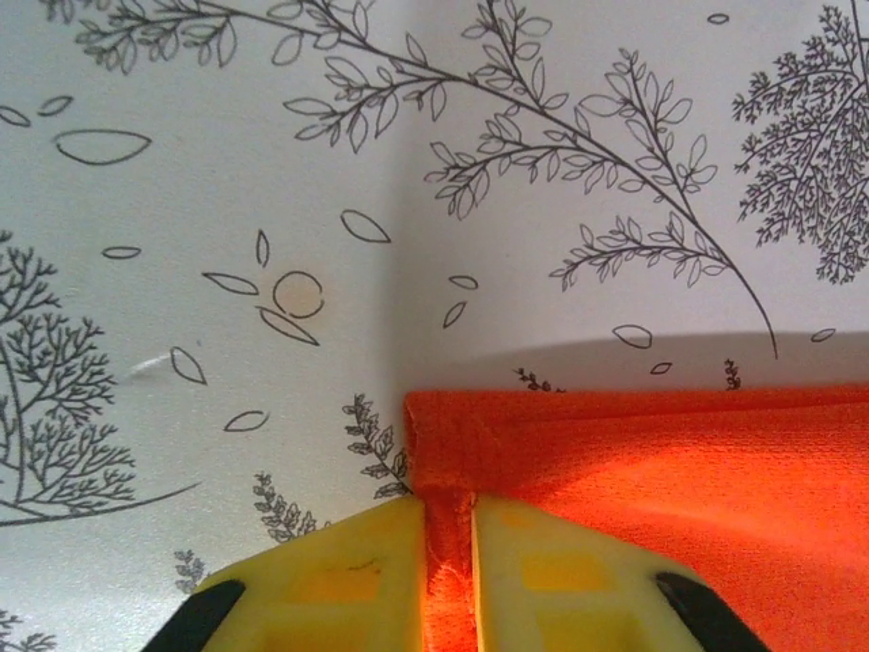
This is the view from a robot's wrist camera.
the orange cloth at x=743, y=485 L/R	right
